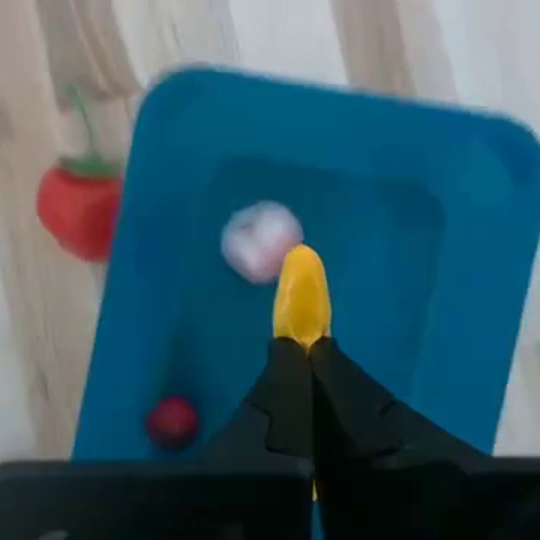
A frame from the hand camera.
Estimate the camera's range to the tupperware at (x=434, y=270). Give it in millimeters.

The tupperware at (x=434, y=270) has a depth from the camera of 208 millimeters.

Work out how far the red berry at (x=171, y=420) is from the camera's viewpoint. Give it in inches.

From where the picture was taken, the red berry at (x=171, y=420) is about 8.3 inches away.

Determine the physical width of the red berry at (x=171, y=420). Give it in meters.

From the image, the width of the red berry at (x=171, y=420) is estimated at 0.022 meters.

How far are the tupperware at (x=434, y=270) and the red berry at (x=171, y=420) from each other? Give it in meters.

The distance separating the tupperware at (x=434, y=270) and the red berry at (x=171, y=420) is roughly 0.130 meters.

